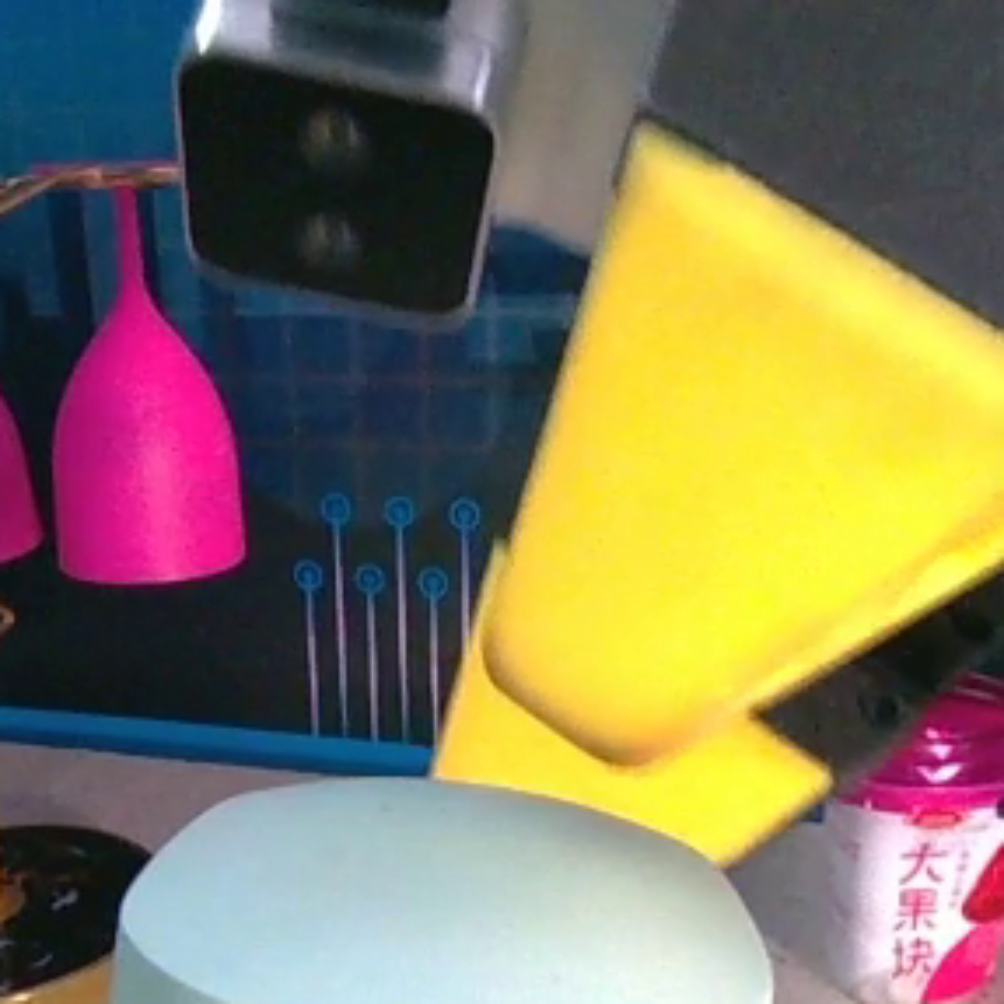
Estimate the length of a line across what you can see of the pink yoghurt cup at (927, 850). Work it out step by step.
Physical span ≈ 12.7 cm
Edges: (870, 1001), (993, 681)
Span in the image = √((993 − 870)² + (1001 − 681)²) = 343 px
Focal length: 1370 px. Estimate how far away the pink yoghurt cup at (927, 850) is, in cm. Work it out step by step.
Depth = focal length × physical span / span in the image = 1370 × 12.7 / 343 = 50.7 cm
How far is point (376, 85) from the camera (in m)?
0.162
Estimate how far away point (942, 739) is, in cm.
46.9
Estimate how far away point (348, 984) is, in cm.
6.9
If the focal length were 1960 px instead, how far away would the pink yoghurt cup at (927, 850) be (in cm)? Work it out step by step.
Depth = focal length × physical span / span in the image = 1960 × 12.7 / 343 = 72.6 cm
